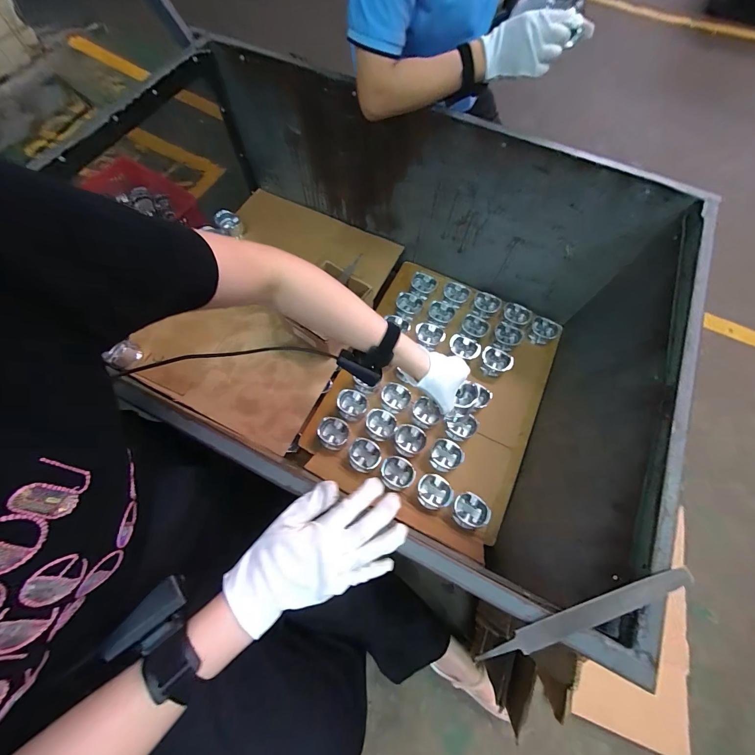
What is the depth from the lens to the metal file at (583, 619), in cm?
31.7
